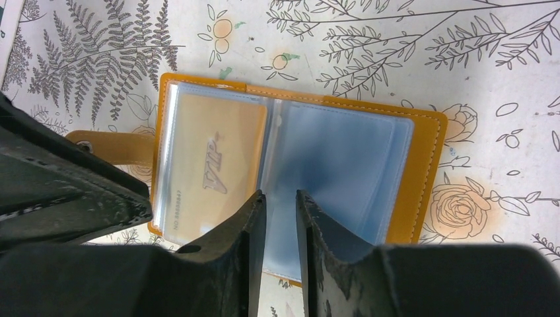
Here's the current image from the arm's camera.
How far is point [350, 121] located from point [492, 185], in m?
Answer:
0.068
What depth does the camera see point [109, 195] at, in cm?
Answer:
14.0
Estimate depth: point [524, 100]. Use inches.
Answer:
4.6
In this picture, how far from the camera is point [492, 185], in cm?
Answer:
12.4
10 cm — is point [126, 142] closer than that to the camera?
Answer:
no
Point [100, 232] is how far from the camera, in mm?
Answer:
144
